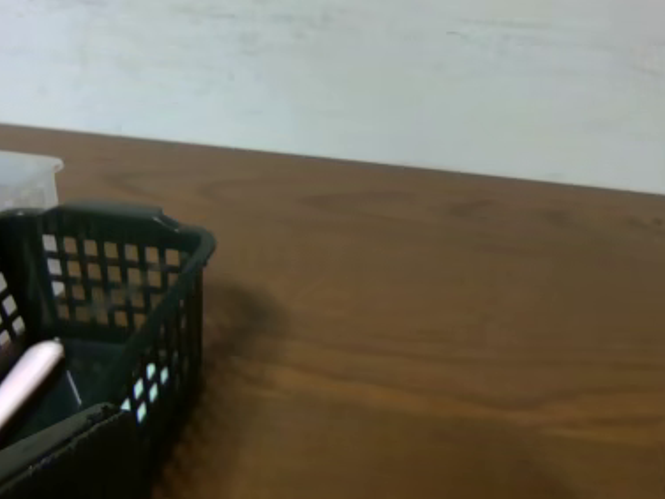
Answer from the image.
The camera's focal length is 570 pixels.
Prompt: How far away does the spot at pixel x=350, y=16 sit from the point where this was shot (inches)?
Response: 20.6in from the camera.

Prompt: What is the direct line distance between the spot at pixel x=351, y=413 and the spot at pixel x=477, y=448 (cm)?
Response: About 7.1cm.

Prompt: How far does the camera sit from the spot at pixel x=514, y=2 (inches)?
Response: I'd say 19.2in.

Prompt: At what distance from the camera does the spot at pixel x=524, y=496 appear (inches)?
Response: It's about 10.7in away.

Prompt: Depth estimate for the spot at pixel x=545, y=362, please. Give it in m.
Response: 0.352m.

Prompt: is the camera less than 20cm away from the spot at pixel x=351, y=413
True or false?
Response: false

